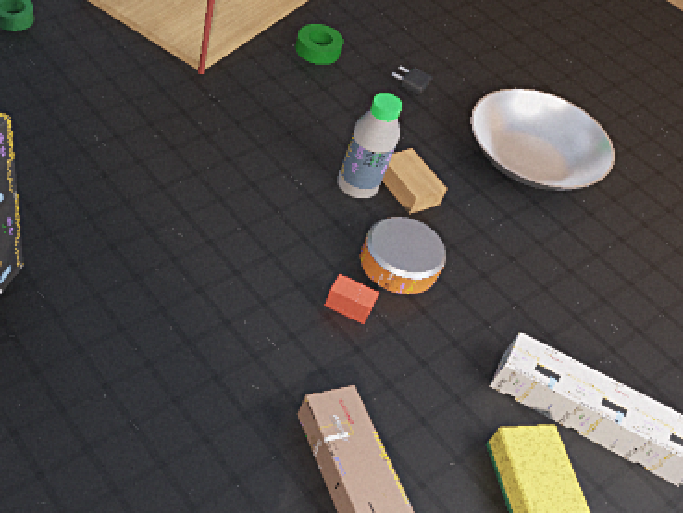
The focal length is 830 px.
depth of the block at 352,299
Use centimeters. Round it. Just the number. 84
dist pixel 191,23 to the block at 352,299? Use centimeters. Round it. Just the number. 48
Tell me which of pixel 191,23 and pixel 334,475 is more distant from the lens. pixel 191,23
Which is more close to camera, pixel 152,373 or pixel 156,15? pixel 152,373
Given 54 centimetres, is pixel 533,176 nearer the camera than that? no
